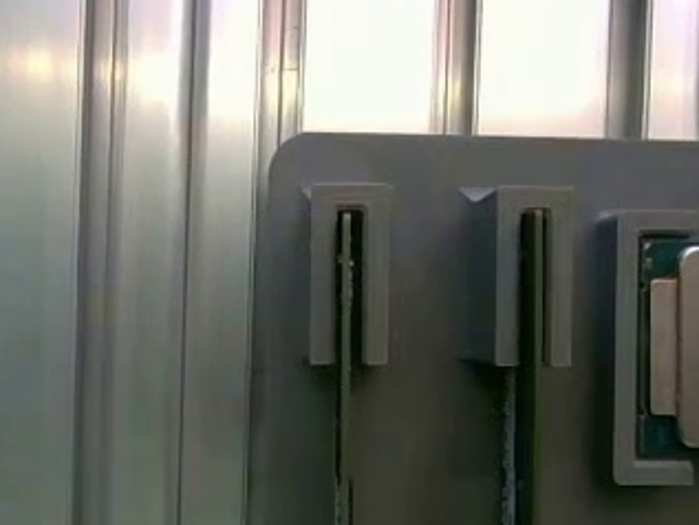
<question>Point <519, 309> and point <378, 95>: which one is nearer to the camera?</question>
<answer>point <519, 309></answer>
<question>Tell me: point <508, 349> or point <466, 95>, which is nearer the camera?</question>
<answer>point <508, 349></answer>
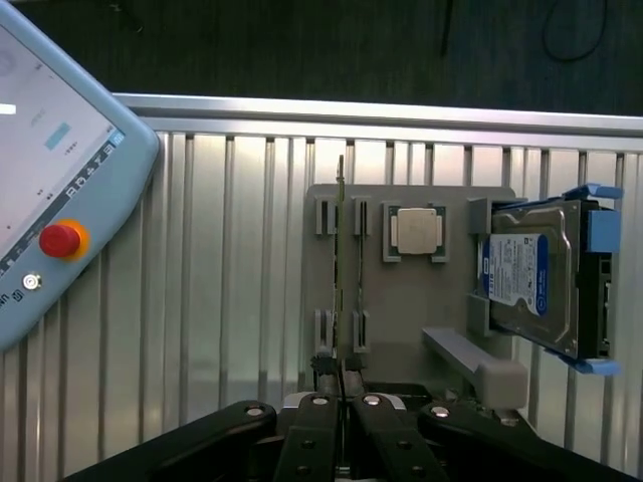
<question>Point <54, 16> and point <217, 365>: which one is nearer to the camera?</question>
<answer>point <217, 365></answer>
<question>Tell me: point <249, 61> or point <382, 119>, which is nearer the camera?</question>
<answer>point <382, 119></answer>
